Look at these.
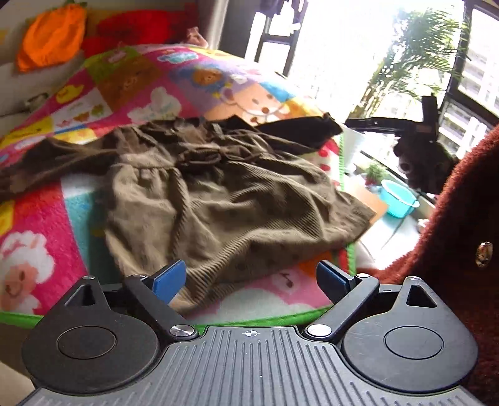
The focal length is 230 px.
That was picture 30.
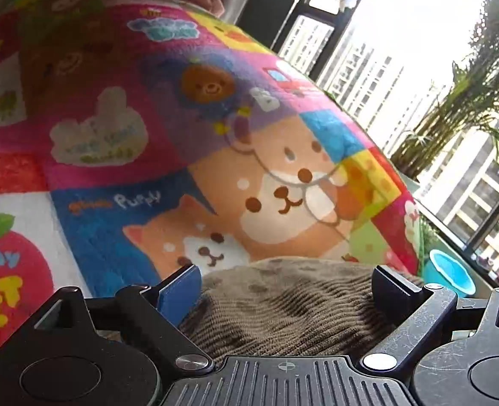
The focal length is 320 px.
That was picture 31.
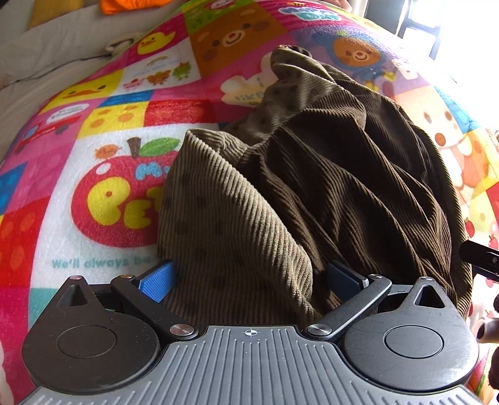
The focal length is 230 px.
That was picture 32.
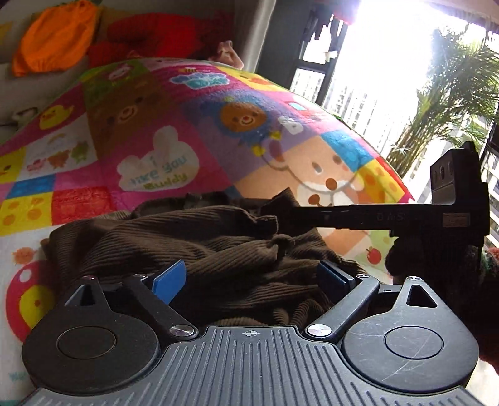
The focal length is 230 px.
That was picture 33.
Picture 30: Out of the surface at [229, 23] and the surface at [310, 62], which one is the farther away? surface at [310, 62]
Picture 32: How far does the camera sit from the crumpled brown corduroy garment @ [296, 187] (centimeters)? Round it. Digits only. 17
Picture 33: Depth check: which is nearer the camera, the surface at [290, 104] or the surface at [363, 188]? surface at [363, 188]
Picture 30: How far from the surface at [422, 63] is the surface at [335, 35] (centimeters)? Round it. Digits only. 104
